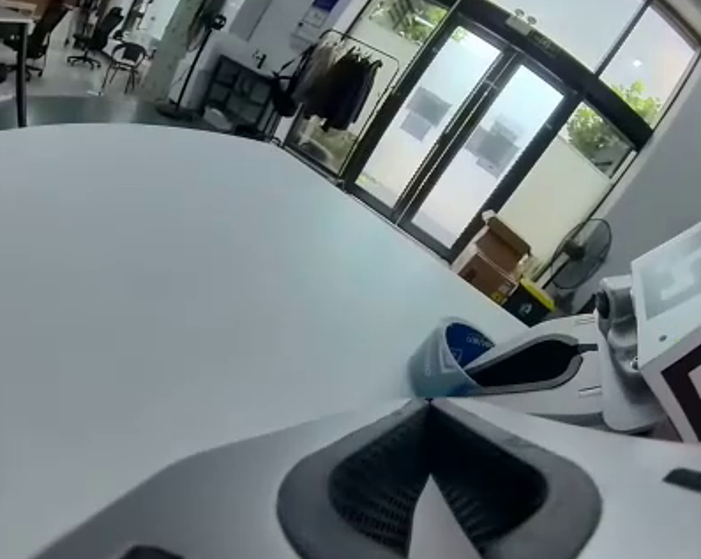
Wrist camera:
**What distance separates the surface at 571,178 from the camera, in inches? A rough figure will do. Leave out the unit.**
81

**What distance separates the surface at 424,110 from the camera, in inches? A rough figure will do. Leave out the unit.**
98

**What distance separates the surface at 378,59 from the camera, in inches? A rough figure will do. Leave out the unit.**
89

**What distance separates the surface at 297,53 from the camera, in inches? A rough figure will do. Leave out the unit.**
98

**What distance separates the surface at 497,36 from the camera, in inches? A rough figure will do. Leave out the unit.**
73

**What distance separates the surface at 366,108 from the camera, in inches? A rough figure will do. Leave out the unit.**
106

